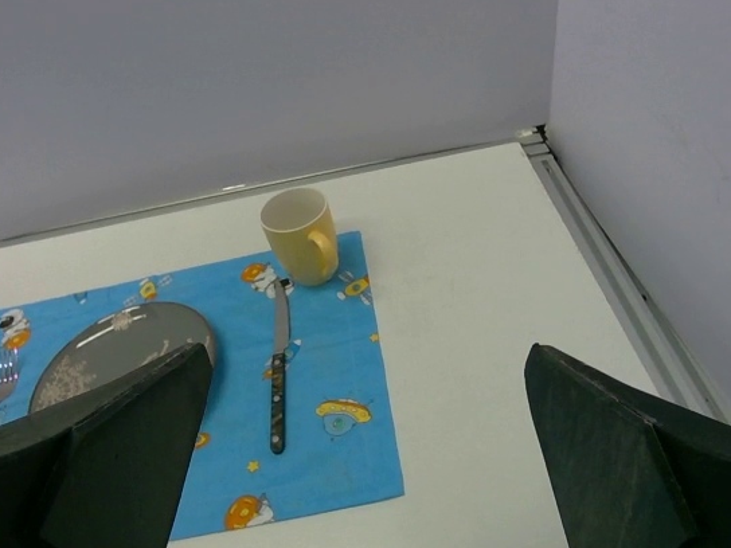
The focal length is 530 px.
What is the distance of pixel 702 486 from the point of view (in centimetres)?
6.9

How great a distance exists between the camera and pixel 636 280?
1.956ft

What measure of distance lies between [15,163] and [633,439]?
0.91m

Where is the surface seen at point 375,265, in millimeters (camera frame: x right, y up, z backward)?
(12, 11, -655)

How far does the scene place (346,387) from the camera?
53.8 cm

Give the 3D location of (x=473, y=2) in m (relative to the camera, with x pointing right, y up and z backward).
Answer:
(0.139, 0.349, -0.678)

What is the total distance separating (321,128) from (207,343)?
37.2 cm

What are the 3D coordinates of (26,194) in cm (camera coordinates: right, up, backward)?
(-52.9, 12.5, -81.6)

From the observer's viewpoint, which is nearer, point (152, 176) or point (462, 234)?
point (462, 234)

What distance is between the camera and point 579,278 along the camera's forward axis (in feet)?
1.91

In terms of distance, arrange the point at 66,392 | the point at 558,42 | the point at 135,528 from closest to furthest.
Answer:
the point at 135,528, the point at 66,392, the point at 558,42

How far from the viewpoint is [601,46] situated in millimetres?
598

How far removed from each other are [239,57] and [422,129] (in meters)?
0.28

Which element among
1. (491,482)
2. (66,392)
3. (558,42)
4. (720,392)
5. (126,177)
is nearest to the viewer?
(491,482)

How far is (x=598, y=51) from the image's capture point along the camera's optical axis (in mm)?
604

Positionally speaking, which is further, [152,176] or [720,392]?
[152,176]

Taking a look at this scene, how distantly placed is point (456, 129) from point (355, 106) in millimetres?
160

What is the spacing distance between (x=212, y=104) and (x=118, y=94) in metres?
0.12

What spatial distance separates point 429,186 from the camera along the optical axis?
74.7 centimetres

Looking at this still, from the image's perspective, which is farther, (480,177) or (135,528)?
(480,177)

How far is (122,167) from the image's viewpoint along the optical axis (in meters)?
0.80

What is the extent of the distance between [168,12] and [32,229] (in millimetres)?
449

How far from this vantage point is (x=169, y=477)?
120 millimetres
